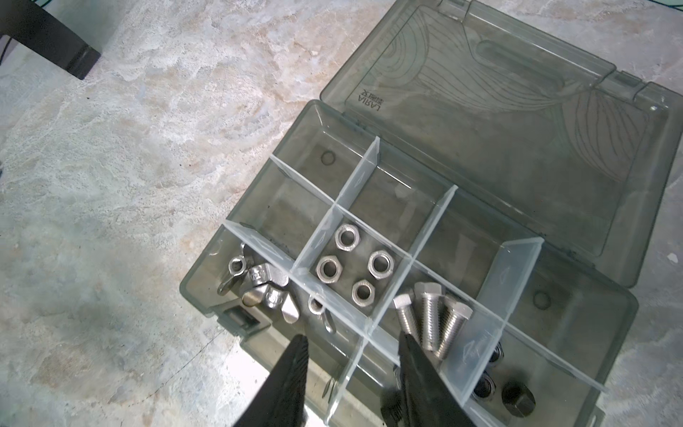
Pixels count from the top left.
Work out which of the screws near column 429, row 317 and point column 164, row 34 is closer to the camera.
screws near column 429, row 317

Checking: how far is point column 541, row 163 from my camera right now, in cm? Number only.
24.2

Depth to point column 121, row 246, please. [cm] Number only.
26.3

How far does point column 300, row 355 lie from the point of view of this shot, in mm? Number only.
84

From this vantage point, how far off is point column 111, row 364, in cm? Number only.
24.0

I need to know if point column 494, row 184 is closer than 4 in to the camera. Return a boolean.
False

